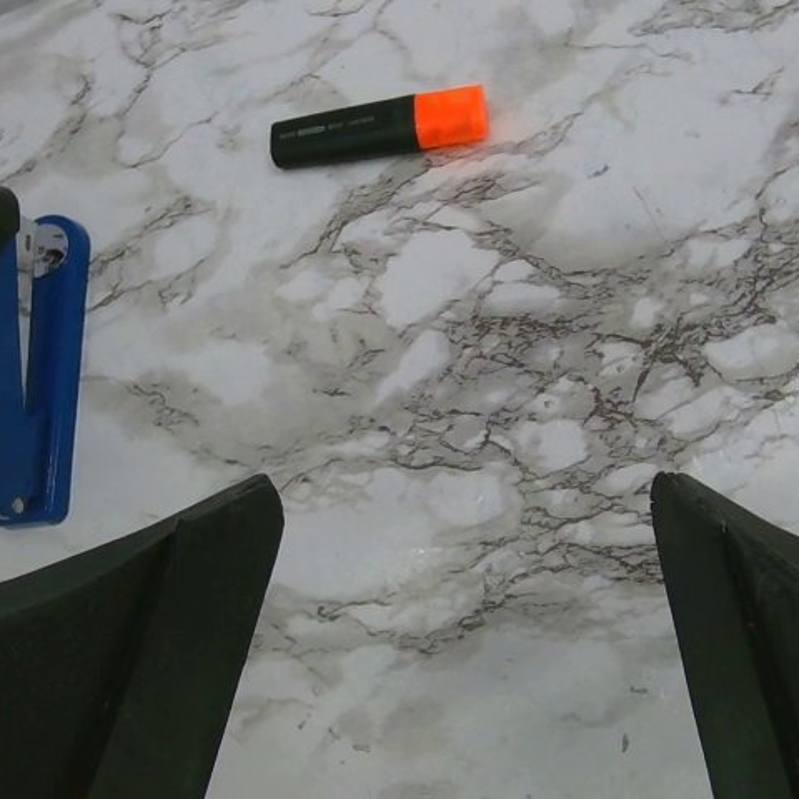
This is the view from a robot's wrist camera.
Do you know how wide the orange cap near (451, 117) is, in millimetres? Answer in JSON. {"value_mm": 32}
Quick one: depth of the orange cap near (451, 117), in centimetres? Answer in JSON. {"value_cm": 29.9}
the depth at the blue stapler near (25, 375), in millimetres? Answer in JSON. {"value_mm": 288}
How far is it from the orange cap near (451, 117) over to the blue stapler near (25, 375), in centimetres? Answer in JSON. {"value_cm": 22.4}
